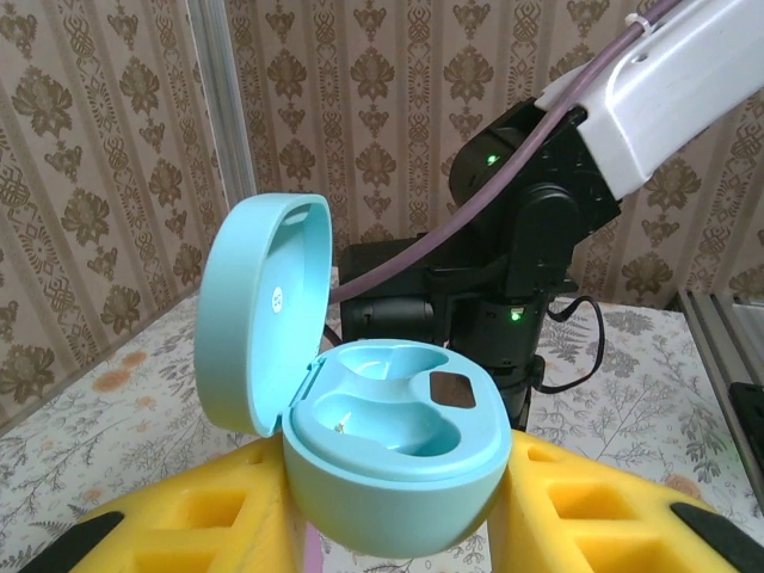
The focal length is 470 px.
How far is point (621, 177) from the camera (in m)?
0.226
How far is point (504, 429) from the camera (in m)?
0.079
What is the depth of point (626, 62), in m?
0.216
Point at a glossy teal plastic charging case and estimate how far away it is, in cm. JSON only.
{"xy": [394, 426], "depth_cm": 8.3}
